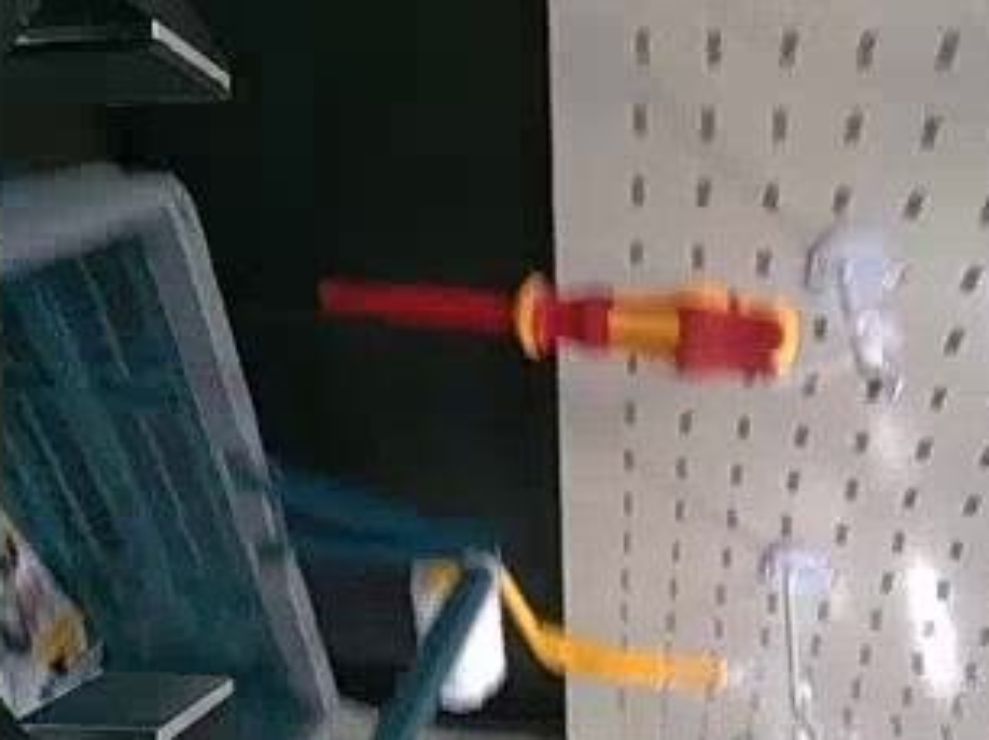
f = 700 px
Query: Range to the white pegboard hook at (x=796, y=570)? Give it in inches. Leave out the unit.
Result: 15.2
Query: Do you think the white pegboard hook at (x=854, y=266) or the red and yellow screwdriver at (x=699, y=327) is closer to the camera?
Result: red and yellow screwdriver
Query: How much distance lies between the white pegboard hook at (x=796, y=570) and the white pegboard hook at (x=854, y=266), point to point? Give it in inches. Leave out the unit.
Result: 6.8
